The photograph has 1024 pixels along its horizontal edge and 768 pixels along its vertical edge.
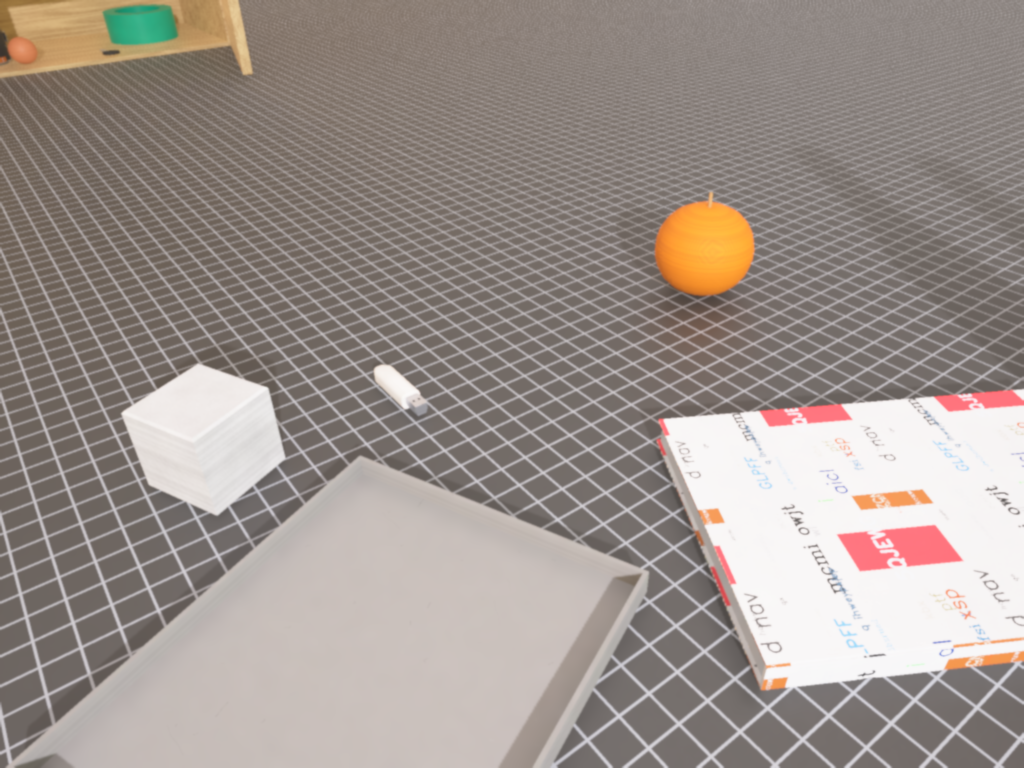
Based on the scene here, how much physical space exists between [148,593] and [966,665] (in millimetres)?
346

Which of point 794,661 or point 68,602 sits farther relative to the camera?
point 68,602

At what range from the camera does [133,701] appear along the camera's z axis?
0.295 m

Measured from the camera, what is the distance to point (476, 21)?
4.937ft

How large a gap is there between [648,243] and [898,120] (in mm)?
483

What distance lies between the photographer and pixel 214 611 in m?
0.330

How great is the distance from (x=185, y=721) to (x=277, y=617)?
53 millimetres

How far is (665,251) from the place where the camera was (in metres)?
0.537

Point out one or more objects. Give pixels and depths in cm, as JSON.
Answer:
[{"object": "plug", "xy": [400, 389], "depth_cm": 45.2}]

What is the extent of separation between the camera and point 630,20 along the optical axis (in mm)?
1482

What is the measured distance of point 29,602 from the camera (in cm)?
34.0

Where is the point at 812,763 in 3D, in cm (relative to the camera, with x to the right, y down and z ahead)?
(10.8, 13.6, 27.3)

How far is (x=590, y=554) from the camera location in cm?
34.1

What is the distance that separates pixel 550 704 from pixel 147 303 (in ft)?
1.436

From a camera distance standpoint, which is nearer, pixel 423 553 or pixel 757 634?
pixel 757 634

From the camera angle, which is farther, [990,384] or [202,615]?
[990,384]

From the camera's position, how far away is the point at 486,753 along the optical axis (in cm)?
27.6

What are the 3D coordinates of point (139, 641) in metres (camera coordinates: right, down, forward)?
(-0.157, 0.108, 0.322)
